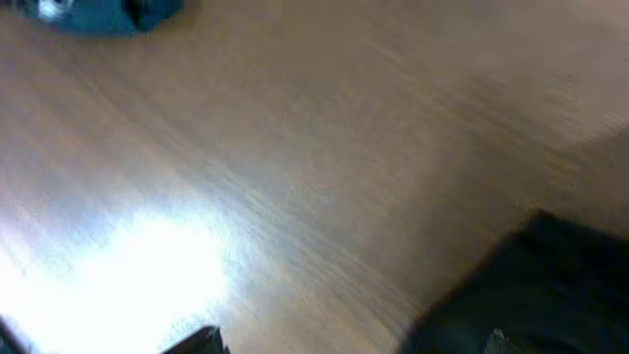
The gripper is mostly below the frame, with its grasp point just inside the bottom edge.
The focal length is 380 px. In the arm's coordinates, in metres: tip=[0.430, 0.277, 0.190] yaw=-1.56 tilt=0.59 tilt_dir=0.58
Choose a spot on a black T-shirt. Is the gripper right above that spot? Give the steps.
Black T-shirt: pixel (614, 304)
Going straight down, the gripper lands at: (446, 269)
Error right in the picture ≈ 0.100 m
Error up in the picture ≈ -0.014 m
Picture right, in the arm's axes = (cos(yaw), sin(yaw)) = (cos(-1.56), sin(-1.56)) = (0.011, -1.000)
Picture up, in the arm's axes = (-sin(yaw), cos(yaw)) = (1.000, 0.011)
Move = error right · picture right + error up · picture up = 0.100 · (0.011, -1.000) + (-0.014) · (1.000, 0.011) = (-0.013, -0.100) m
Target = tip + move = (0.430, 0.277) + (-0.013, -0.100) = (0.417, 0.177) m
Distance to move = √((-0.013)² + (-0.100)²) = 0.101 m
Lined up (within 0.02 m)? 0.101 ≥ 0.02, so no
